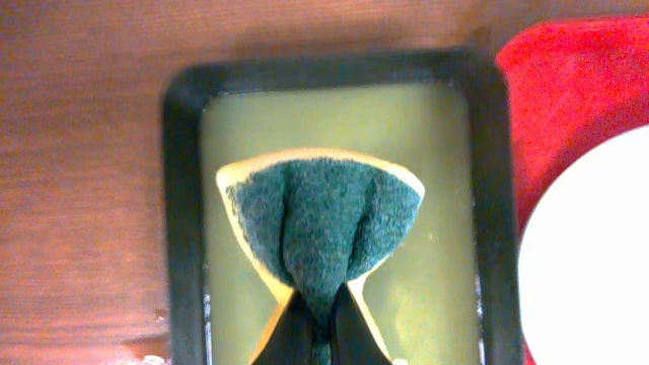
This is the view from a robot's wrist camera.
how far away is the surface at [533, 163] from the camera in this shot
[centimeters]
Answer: ~20.9cm.
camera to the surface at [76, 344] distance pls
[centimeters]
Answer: ~22.2cm.
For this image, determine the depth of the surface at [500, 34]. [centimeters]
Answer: ~21.5cm.
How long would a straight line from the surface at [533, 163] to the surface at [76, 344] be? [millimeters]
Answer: ~327mm.
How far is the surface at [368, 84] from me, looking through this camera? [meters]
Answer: ~0.213m.
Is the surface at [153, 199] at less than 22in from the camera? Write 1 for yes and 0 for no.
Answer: 1
